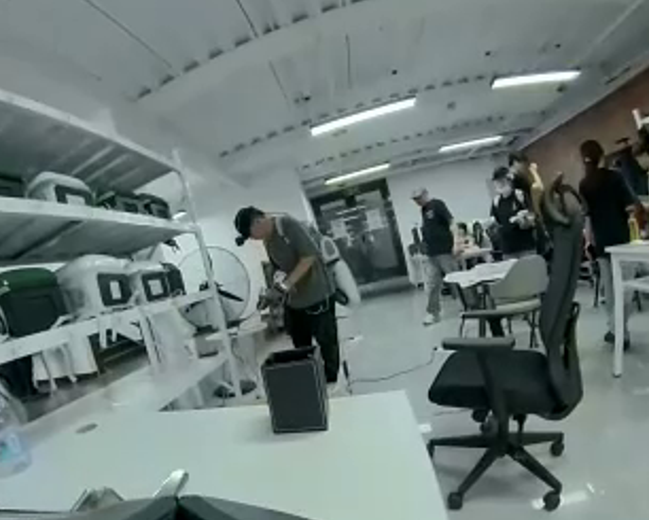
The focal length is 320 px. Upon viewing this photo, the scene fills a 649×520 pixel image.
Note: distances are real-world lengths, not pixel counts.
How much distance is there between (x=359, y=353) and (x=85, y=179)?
2.81 meters

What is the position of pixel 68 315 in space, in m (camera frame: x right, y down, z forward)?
(-0.854, 0.157, 0.845)

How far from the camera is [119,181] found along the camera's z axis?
66.35 inches

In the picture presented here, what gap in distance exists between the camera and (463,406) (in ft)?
3.81

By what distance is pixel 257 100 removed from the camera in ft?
10.80

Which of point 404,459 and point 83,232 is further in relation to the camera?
point 83,232

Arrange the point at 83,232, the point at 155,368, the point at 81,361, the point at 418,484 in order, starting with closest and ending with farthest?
the point at 418,484 → the point at 83,232 → the point at 155,368 → the point at 81,361

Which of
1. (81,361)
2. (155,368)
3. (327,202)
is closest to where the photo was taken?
(155,368)

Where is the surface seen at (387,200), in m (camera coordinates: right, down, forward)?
(0.926, -0.868, 5.107)

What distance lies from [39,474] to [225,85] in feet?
10.49

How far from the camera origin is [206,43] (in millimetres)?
2203

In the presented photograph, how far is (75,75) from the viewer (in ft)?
5.63

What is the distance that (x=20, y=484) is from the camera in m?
0.28

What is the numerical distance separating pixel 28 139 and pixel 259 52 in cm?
200.4

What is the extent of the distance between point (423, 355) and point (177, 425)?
2664mm

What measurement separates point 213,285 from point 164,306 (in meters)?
0.60

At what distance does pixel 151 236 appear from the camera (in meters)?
1.61

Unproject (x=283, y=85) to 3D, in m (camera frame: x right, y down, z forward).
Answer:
(-0.302, -1.736, 3.201)

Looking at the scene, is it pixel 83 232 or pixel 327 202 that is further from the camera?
pixel 327 202

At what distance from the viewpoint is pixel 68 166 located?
1.25 m

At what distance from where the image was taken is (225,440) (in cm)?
46.9

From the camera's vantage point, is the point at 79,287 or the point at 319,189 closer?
the point at 79,287

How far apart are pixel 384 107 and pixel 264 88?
125.1 cm
